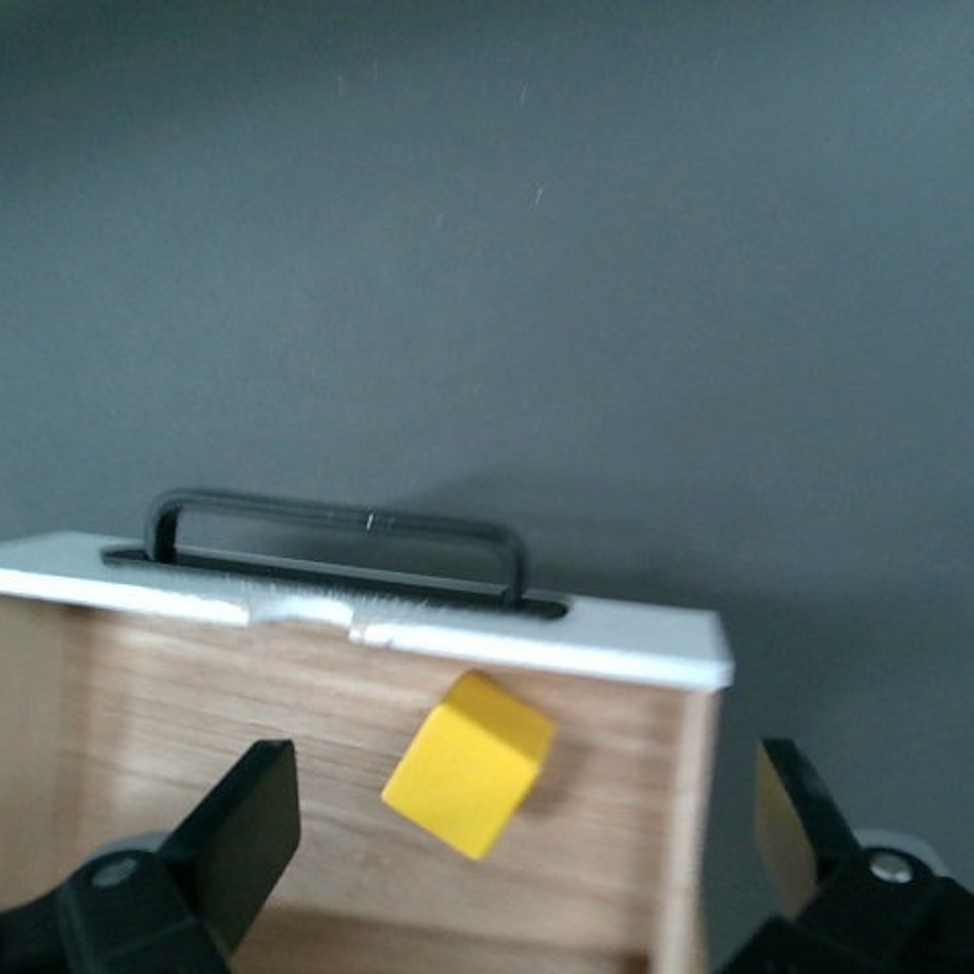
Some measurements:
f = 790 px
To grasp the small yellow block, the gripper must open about 1.9 in.
